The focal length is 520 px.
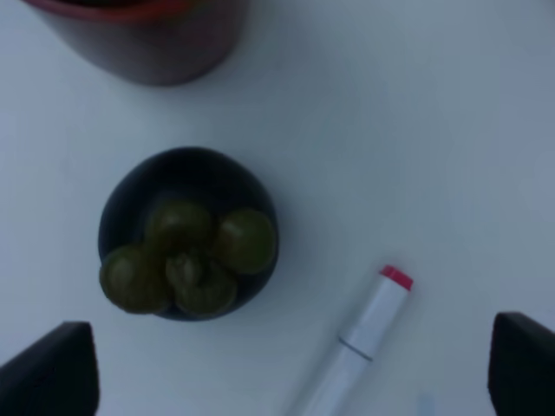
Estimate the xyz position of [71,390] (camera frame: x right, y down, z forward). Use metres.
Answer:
(-0.041, 0.036, 0.106)

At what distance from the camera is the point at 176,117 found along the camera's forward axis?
0.235 m

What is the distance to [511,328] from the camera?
0.109 metres

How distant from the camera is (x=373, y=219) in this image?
0.244 metres

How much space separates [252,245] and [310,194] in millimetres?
72

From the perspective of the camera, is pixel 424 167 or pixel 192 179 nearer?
pixel 192 179

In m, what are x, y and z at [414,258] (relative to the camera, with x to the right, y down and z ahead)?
(0.064, 0.022, 0.246)

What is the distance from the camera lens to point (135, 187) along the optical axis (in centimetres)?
19.8

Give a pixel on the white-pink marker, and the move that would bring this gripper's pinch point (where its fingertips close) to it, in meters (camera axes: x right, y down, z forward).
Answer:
[364,339], offset (0.035, 0.028, 0.119)

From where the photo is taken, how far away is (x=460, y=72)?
0.830 ft

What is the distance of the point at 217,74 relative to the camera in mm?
238

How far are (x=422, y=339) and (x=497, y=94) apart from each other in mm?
123

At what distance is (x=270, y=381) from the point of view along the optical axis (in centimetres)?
23.4

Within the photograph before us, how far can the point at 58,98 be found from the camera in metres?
0.232

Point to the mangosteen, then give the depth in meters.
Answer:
(186, 235), 0.171 meters

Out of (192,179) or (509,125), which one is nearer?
(192,179)

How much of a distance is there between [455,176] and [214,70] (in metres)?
0.123

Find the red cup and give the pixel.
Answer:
(148,35)
